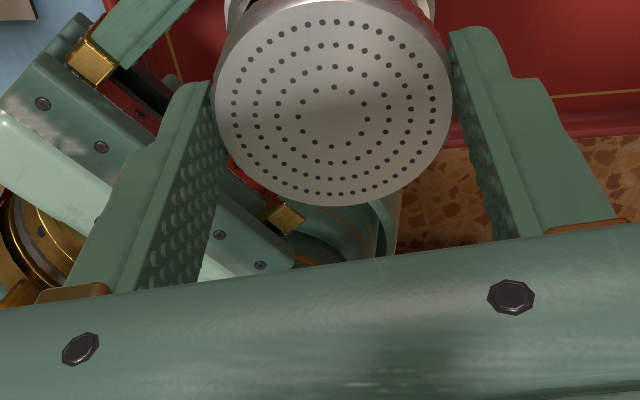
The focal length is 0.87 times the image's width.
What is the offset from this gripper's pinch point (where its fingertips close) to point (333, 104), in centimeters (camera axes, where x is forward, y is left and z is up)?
(-1.2, 0.0, -0.6)

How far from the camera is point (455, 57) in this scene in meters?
0.130

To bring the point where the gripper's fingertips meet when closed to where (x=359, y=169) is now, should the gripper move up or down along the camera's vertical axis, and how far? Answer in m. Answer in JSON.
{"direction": "down", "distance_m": 0.022}

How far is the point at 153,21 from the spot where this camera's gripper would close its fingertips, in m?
0.061

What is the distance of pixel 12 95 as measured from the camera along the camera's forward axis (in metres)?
0.166

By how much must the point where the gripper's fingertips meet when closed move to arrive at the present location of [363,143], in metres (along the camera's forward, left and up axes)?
(-0.005, -0.008, -0.015)

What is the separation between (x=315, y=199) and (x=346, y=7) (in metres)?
0.056

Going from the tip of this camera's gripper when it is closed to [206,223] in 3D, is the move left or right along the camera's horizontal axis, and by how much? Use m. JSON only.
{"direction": "left", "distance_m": 0.030}

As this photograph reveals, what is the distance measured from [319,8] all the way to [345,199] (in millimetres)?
55

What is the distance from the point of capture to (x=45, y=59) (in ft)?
0.542

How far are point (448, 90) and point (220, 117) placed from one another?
5.7 cm

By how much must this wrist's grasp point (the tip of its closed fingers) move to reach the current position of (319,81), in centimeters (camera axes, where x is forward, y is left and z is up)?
(-1.6, 0.4, -0.1)

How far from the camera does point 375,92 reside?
13.5 centimetres

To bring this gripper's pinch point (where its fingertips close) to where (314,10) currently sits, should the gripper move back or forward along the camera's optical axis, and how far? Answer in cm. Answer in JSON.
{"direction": "back", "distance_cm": 2.7}

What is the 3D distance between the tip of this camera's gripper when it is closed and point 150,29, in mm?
62

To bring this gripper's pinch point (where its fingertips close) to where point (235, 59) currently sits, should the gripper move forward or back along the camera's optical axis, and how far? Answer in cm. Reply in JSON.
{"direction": "back", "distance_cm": 1.9}

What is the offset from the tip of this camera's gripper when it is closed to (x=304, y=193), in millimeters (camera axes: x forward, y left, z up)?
(7, 8, -28)

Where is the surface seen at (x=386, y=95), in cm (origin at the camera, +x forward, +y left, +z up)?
(13.5, -1.6, 2.5)

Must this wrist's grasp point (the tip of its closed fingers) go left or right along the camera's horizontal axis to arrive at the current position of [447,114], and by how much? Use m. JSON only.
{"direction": "right", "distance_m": 0.028}

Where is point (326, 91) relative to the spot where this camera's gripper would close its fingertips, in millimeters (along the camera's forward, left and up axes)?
(-14, 2, -3)
